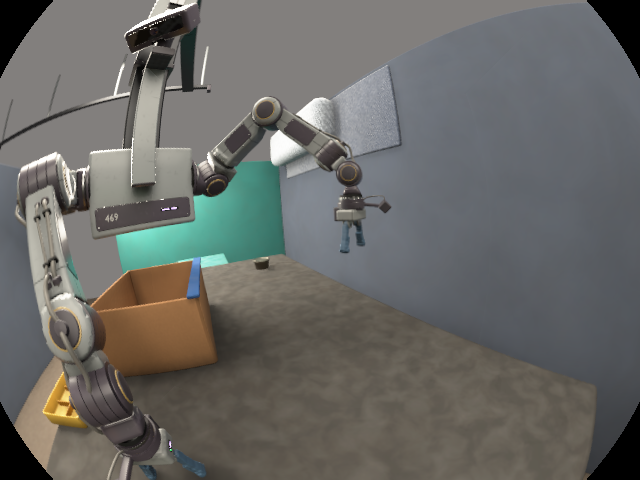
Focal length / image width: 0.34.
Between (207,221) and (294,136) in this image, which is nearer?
(294,136)

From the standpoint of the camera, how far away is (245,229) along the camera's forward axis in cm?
222.6

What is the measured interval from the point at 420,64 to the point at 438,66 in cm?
10.1

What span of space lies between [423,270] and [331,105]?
116.1 cm

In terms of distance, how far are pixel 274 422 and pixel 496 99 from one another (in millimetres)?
1088

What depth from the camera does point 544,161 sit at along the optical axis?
1.260 feet

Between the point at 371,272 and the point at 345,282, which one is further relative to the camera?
the point at 345,282

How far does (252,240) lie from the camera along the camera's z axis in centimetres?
228.1

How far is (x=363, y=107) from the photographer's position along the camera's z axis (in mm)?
1041

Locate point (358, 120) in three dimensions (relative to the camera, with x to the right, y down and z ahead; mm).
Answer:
(221, -687, 1099)

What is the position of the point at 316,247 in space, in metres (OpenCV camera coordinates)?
(-0.029, 0.062, 1.780)

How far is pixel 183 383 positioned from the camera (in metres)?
0.33

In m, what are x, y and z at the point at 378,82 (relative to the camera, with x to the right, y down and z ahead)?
(0.309, -0.832, 0.902)

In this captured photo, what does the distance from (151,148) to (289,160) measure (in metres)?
1.53

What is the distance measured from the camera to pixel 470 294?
70.6 centimetres

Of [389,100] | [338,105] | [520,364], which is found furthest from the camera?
[338,105]

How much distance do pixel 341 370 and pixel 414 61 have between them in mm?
1214

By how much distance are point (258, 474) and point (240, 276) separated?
95.6cm

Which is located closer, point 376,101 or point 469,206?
point 469,206

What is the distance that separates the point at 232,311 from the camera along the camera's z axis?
2.236ft

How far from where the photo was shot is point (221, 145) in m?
0.52

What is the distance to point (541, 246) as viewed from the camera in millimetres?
440

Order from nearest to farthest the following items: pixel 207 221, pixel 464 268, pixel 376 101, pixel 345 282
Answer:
pixel 464 268 → pixel 376 101 → pixel 345 282 → pixel 207 221
